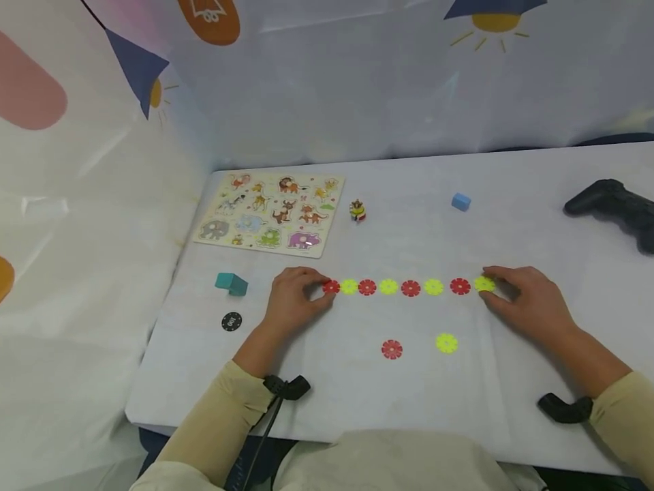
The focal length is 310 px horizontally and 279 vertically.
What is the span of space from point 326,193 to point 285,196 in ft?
0.315

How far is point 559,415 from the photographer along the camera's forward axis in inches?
15.25

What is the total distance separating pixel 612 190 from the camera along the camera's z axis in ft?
1.668

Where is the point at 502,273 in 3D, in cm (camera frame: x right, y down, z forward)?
(27.0, 4.9, 47.3)

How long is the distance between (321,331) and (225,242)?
11.84 inches

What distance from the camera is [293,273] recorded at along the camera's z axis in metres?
0.545

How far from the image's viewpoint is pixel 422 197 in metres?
0.628

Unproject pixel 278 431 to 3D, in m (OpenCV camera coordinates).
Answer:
(-0.073, 0.313, 0.472)

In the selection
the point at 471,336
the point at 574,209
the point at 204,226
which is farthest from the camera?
the point at 204,226

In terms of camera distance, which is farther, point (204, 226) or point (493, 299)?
point (204, 226)

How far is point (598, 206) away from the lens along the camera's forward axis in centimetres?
52.1

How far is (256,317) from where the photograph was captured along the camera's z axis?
0.575m

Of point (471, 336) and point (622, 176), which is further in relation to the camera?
point (622, 176)

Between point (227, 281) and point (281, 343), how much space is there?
0.528 ft

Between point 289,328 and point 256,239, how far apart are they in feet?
0.788

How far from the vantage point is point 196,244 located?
2.244ft

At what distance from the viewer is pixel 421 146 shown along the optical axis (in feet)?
2.143

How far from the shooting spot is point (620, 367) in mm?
365

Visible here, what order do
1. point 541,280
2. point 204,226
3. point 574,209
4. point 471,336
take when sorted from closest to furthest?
point 541,280 < point 471,336 < point 574,209 < point 204,226

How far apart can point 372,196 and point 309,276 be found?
242 millimetres

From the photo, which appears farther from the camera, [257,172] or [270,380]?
[257,172]

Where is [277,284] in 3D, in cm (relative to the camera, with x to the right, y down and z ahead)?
(-8.4, 7.5, 53.8)

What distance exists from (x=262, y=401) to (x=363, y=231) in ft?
1.197
